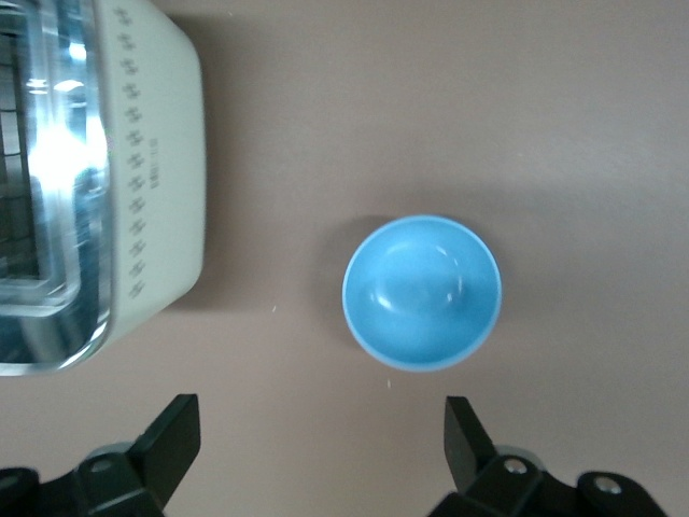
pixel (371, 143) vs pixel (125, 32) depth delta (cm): 15.8
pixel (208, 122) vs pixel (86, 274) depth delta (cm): 15.3
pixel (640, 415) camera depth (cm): 43.3
